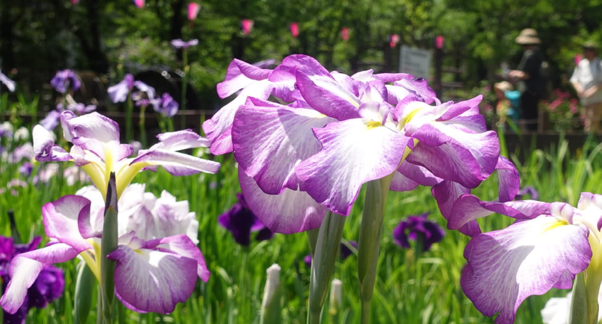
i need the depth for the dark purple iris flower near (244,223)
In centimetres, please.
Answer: 195.5
